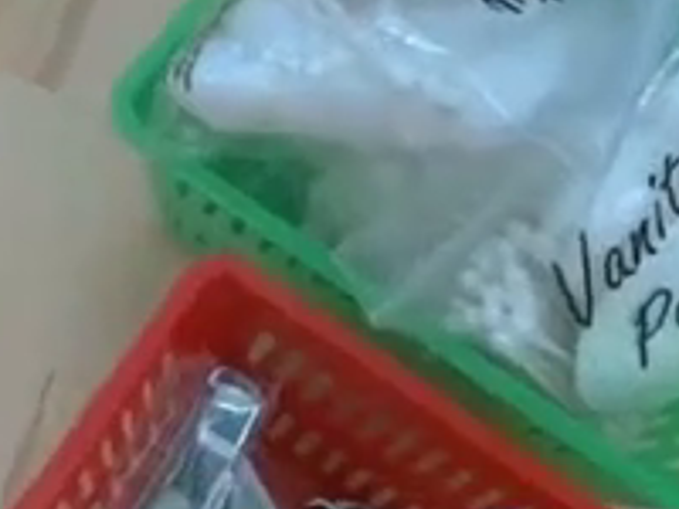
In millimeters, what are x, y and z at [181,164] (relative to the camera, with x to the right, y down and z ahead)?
(-31, -17, 217)

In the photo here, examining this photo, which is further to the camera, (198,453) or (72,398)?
(72,398)

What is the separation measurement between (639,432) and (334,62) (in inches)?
4.69

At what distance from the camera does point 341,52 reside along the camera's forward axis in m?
0.204

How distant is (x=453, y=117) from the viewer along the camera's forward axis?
19.5cm

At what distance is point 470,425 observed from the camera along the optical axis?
0.211 m

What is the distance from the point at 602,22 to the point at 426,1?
31 mm

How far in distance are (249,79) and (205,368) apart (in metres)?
0.058

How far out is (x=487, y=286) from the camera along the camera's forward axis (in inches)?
8.44

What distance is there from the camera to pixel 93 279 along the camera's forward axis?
0.859 ft

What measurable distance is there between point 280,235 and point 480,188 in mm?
39

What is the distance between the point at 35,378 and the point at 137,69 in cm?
7.5

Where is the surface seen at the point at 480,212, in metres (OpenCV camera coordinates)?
(0.026, -0.008, 0.211)

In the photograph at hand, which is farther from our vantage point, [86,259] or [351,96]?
[86,259]

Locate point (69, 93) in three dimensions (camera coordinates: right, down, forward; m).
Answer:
(-0.068, -0.040, 0.278)

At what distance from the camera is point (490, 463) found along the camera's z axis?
0.699ft

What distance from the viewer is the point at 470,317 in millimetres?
215

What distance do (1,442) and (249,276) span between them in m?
0.079

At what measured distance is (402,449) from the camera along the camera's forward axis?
223mm

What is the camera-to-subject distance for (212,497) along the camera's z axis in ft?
0.747
